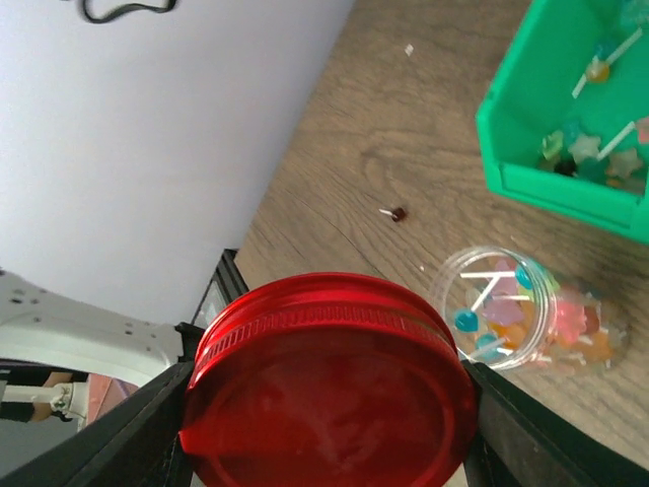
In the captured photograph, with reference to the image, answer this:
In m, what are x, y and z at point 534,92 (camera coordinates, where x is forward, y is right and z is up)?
(0.283, 0.153, 0.109)

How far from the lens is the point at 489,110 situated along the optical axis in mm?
272

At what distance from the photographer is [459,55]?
0.412 meters

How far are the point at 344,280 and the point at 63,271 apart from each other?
742 mm

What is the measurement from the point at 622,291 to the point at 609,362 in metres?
0.047

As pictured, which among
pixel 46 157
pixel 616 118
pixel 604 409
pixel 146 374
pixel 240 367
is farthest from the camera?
pixel 46 157

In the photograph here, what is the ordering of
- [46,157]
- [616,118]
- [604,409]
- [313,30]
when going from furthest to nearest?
[313,30]
[46,157]
[616,118]
[604,409]

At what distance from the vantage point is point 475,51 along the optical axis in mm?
397

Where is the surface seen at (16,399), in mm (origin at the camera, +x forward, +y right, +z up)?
(1223, -955, -486)

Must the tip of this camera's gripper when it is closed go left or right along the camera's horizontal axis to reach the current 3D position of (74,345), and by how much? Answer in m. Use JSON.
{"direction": "left", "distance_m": 0.241}

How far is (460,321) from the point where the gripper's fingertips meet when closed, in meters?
0.155

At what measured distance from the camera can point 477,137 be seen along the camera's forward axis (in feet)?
1.217

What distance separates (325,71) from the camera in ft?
2.078

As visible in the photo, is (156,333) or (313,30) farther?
(313,30)

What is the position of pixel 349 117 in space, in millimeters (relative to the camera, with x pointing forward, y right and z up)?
(550, 37, 175)

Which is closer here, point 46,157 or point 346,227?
point 346,227

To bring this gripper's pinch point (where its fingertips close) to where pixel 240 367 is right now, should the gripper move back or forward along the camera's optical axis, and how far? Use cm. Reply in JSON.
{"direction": "back", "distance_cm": 2.0}

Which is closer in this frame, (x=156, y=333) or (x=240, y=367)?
(x=240, y=367)

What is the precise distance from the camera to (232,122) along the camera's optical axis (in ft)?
2.221

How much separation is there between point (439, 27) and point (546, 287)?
1.192 feet

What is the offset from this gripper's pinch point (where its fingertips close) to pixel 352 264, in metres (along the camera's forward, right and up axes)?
(0.375, 0.034, 0.010)

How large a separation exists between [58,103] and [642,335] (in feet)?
2.308

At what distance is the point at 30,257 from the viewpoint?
63.8 centimetres

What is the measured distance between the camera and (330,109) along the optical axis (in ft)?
1.951

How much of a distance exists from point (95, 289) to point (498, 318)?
28.26 inches

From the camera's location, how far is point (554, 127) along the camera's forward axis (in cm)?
30.5

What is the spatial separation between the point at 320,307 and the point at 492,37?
410 millimetres
